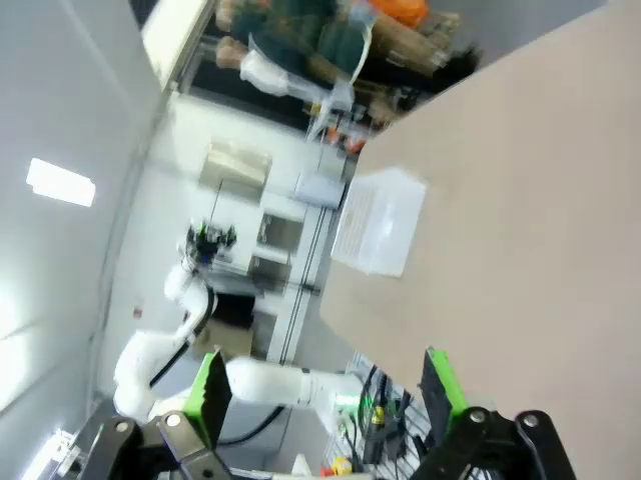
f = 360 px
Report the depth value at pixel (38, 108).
The distance from the camera to pixel (38, 108) comes out to 1422 millimeters.

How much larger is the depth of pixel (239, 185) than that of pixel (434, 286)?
With pixel (434, 286) set to zero depth, pixel (239, 185) sits at 3292 millimeters.

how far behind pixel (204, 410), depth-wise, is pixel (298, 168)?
From the viewpoint, pixel (298, 168) is farther than pixel (204, 410) by approximately 3974 millimeters.

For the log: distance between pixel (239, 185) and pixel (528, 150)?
Between pixel (239, 185) and pixel (528, 150), the distance is 3693 millimeters.

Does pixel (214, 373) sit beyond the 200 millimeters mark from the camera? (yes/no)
no

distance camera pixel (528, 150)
By my estimate, pixel (528, 150) is 434 millimeters from the camera.

